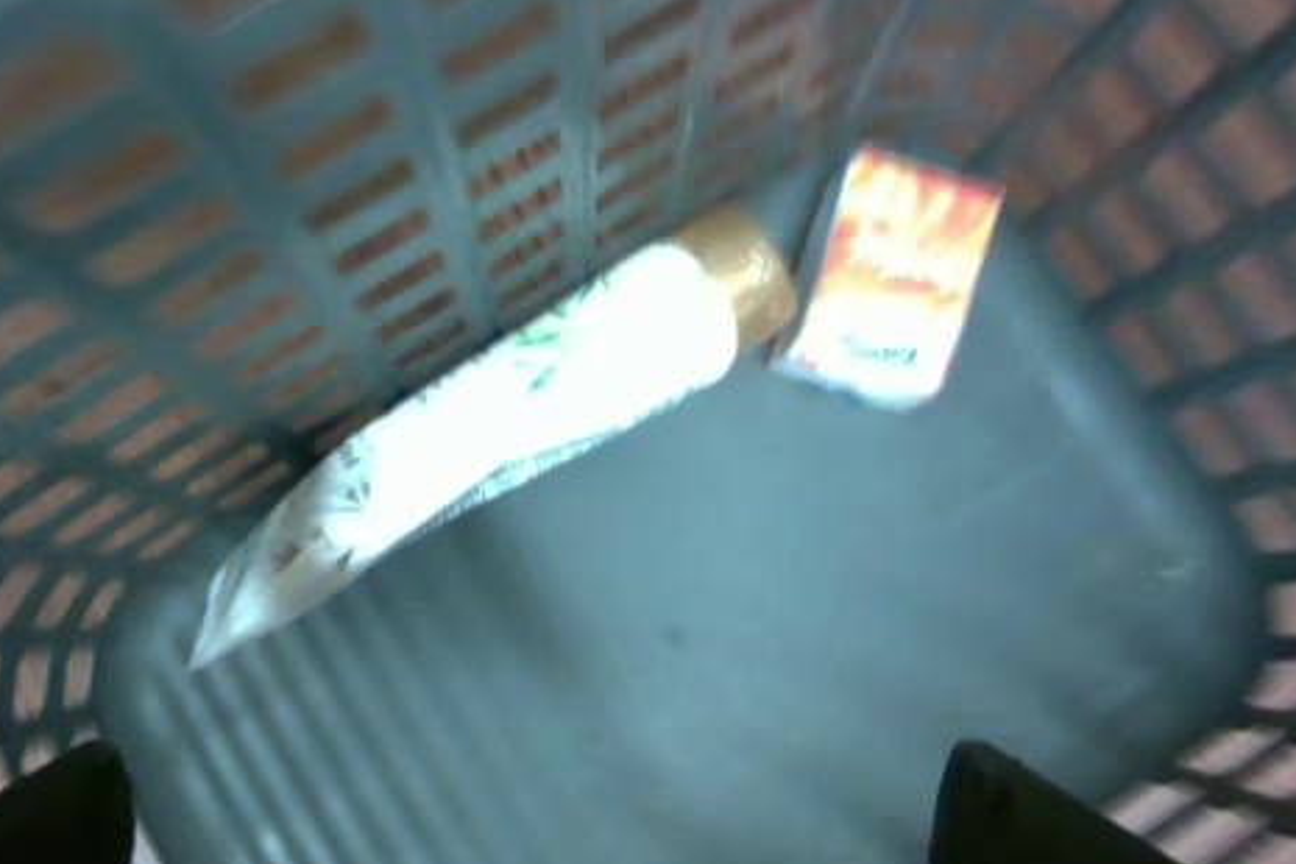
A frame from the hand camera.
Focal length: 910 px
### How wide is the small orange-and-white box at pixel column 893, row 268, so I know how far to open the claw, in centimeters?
5.5 centimeters

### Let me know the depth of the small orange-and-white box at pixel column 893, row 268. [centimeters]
29.6 centimeters

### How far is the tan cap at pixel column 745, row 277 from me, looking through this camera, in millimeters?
286 millimeters

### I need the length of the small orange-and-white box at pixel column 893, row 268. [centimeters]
8.2 centimeters

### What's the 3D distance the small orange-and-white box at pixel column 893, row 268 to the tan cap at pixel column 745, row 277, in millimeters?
52 millimeters

